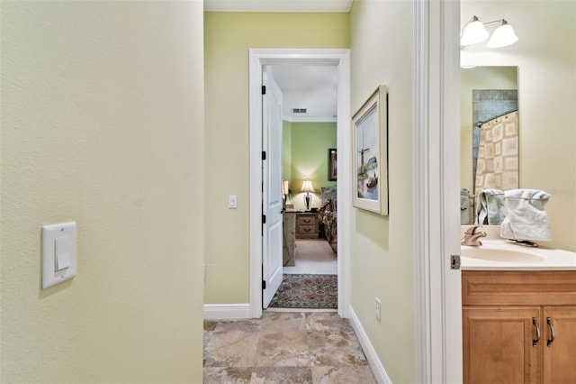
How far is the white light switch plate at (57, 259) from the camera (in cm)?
49.5
